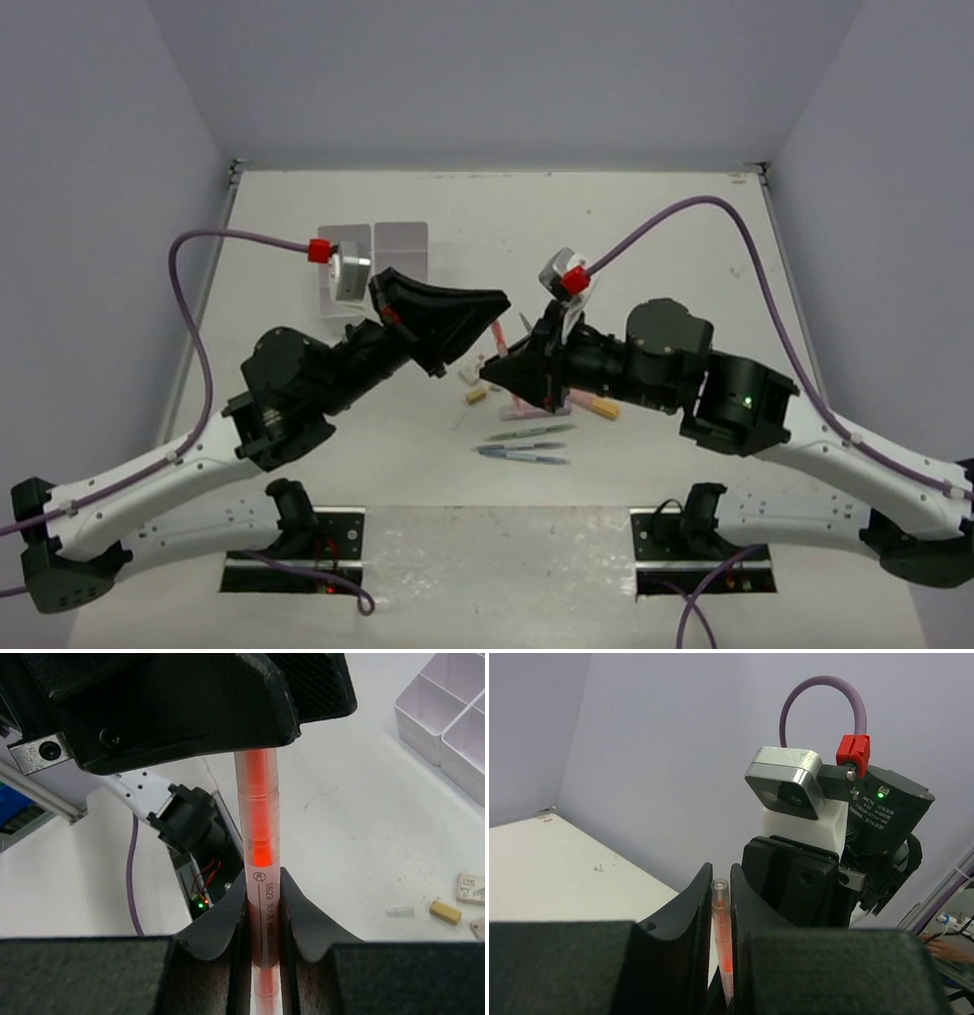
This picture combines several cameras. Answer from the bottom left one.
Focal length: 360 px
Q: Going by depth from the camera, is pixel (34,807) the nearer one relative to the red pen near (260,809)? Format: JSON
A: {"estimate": false}
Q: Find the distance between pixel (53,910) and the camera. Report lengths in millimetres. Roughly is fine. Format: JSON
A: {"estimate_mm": 705}
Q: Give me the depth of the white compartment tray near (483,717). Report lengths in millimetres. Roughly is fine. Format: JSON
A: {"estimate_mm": 413}
